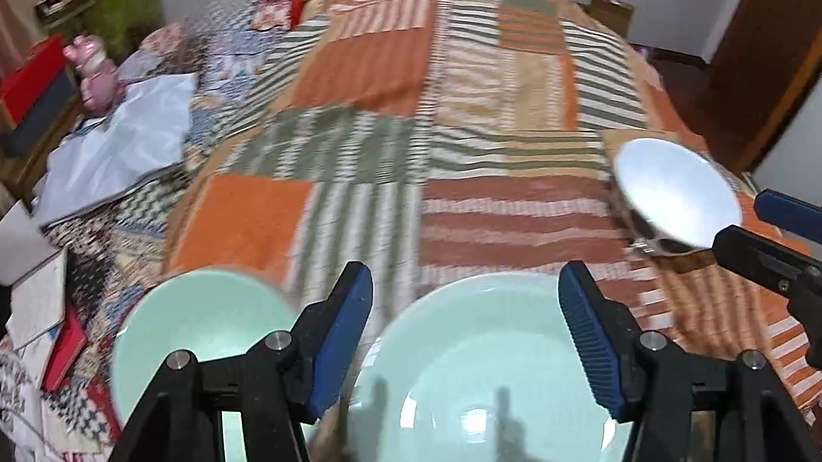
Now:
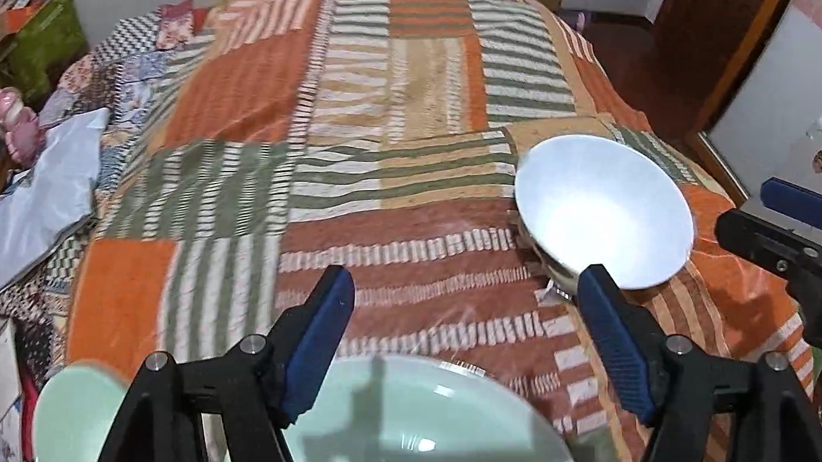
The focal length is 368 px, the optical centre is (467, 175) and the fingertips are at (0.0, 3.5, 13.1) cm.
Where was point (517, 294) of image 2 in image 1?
[611, 248]
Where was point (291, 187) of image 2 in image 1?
[428, 151]
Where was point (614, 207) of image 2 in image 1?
[682, 199]
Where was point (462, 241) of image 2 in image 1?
[569, 206]
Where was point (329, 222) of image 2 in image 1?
[464, 181]
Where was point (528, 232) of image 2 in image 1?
[624, 203]
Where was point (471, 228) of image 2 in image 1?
[576, 197]
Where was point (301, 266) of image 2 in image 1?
[444, 210]
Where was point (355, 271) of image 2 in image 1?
[488, 218]
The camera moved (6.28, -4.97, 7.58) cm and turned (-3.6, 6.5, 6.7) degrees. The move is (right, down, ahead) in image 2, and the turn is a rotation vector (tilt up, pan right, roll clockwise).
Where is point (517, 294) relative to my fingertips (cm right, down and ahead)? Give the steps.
Match in image 1: (611, 248)
Lens distortion: small
Corrected for the turn = (611, 248) rotated by (3.6, -6.5, -6.7) degrees = (570, 208)
Disparity in y = 208 - 294 = -86 px
Pixels from centre = 208 - 175 = 33 px
Depth = (focal length * move down - pixels from centre * move ahead) / disparity = (368 * (-4.97) - 33 * 7.58) / (-86) = (-1828.96 - 250.14) / (-86) = -2079.1 / (-86) = 24.2 cm
Right of the camera ≈ 3.4 cm
Down from the camera ≈ 8.2 cm
Offset = (right, down, depth) - fingertips = (3.4, 8.2, 24.2) - (0.0, 3.5, 13.1) = (3.4, 4.7, 11.1) cm
If I closed now, would that point be between the fingertips? no
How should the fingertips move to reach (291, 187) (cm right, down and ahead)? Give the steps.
Match in image 1: (428, 151)
Lens distortion: too large to triangulate
Estimated depth ≈ 28.3 cm
Right of the camera ≈ -14.8 cm
Down from the camera ≈ 1.0 cm
Offset = (right, down, depth) - fingertips = (-14.8, 1.0, 28.3) - (0.0, 3.5, 13.1) = (-14.8, -2.5, 15.2) cm
If I closed now, would that point be between the fingertips? no
